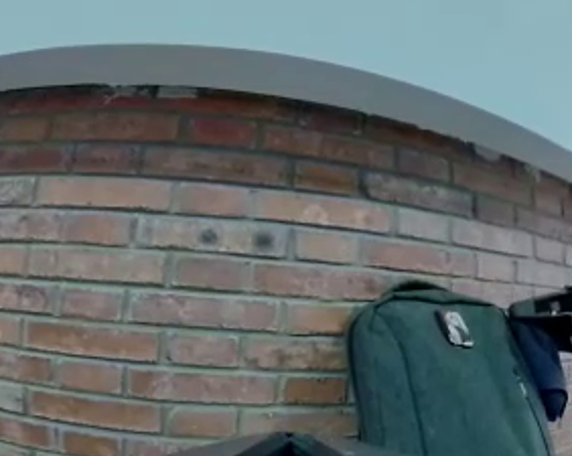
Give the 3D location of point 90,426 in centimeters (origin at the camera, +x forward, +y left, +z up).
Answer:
(36.2, 31.3, -30.2)

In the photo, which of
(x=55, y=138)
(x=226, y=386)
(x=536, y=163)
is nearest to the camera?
(x=226, y=386)

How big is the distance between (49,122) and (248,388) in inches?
22.15

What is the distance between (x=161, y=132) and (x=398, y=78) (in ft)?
1.198

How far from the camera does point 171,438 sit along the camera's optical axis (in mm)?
382

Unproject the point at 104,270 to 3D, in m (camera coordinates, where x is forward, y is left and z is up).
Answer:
(0.421, 0.278, -0.057)

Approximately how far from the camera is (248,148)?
496 millimetres

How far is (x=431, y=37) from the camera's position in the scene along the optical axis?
1.397ft

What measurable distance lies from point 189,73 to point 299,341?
0.435 m

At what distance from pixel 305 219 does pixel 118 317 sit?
328 millimetres

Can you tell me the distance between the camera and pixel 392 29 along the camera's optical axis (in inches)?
16.30

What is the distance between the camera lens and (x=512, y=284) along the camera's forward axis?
0.542 meters

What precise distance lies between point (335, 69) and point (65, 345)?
1.852 feet

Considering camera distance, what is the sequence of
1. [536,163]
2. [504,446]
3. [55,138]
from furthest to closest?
[536,163]
[55,138]
[504,446]

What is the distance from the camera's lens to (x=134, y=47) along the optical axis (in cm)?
36.2

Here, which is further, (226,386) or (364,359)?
(226,386)

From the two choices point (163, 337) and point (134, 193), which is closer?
point (163, 337)

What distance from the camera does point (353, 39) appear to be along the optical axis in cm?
39.8

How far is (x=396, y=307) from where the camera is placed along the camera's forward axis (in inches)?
15.99

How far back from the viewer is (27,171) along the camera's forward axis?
0.429 m

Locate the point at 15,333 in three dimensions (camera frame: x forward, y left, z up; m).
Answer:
(0.372, 0.440, -0.151)

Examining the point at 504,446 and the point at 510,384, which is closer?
the point at 504,446

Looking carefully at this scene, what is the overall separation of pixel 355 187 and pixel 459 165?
236 millimetres
